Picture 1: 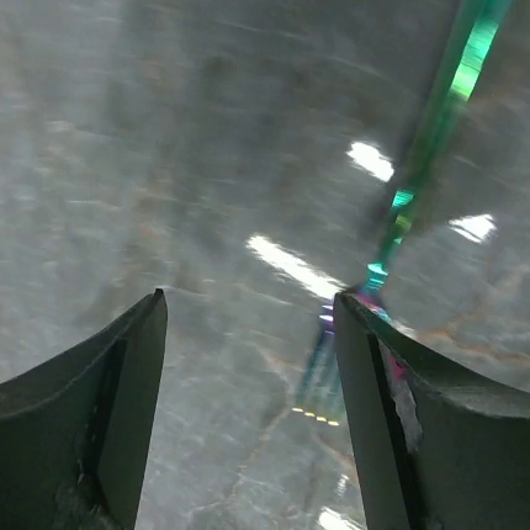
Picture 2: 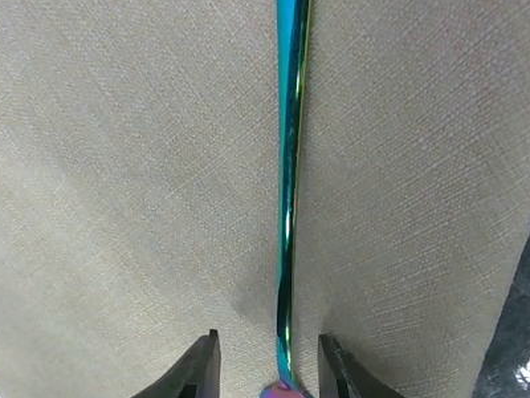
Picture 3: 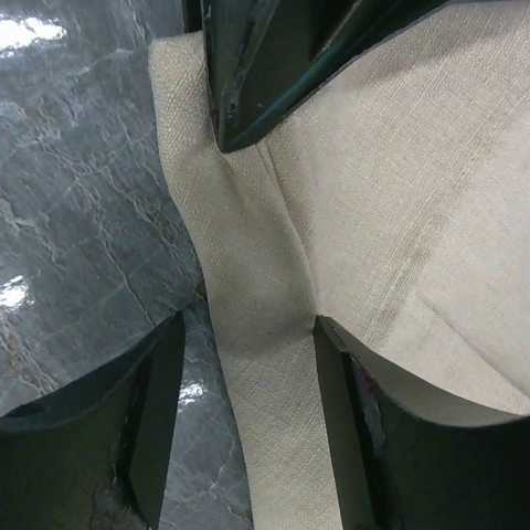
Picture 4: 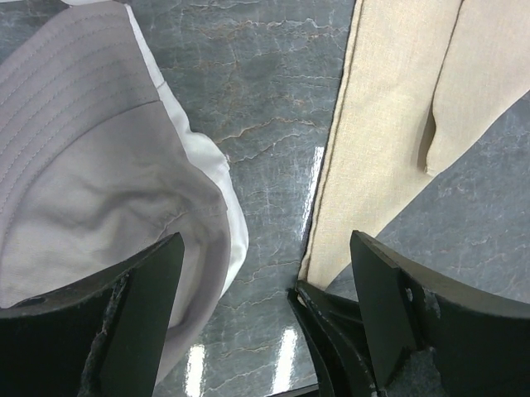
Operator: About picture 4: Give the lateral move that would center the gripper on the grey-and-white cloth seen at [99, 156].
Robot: left 10.1 cm
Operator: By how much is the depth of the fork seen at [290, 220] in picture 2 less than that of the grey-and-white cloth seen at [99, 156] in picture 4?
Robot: 6.0 cm
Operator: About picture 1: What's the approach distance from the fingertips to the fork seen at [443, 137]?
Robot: about 2.5 cm
